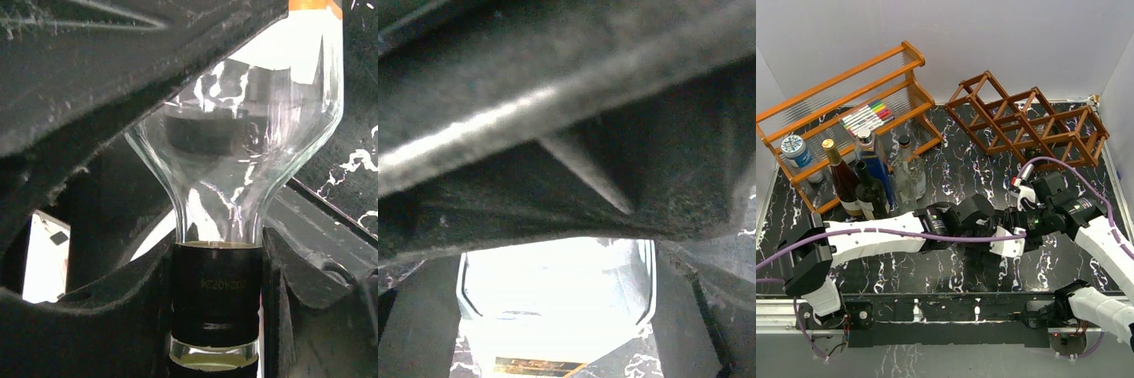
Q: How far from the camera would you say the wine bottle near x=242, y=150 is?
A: 103 millimeters
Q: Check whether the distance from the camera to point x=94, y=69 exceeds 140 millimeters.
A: nope
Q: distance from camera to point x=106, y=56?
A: 70 millimeters
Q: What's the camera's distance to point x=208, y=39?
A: 77 millimeters
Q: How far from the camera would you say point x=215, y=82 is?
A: 101 millimeters
